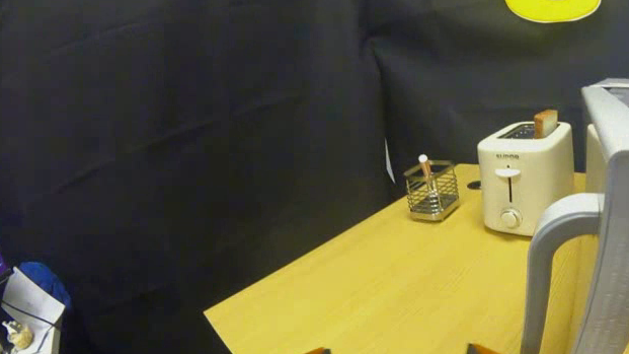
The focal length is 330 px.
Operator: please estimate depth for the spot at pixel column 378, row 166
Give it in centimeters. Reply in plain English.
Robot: About 107.8cm.
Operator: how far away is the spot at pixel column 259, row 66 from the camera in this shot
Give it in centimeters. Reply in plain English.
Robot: Maybe 85.7cm.
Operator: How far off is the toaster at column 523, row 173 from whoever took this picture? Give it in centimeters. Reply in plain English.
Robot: It's 38.9cm away.
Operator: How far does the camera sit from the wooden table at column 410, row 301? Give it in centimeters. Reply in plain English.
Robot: The wooden table at column 410, row 301 sits about 36.8cm away.
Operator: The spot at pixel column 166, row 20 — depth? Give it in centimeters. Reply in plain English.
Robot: Depth: 70.8cm.
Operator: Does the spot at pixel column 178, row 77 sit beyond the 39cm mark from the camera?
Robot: Yes.
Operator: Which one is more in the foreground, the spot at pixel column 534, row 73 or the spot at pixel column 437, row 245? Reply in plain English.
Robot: Pretty sure it's the spot at pixel column 437, row 245.
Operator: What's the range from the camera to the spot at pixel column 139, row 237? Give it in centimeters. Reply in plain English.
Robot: Around 73.9cm.
